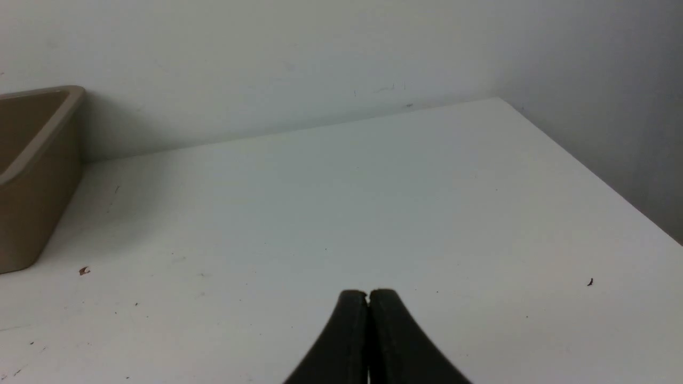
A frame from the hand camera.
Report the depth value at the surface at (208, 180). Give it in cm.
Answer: 50.2 cm.
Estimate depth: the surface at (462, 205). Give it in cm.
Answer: 41.4 cm.
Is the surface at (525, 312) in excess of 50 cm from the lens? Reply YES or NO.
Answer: NO.
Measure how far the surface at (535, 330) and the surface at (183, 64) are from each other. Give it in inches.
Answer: 17.5 in.
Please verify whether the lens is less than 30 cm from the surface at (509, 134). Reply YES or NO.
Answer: NO.
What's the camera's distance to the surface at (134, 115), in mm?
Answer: 561 mm.
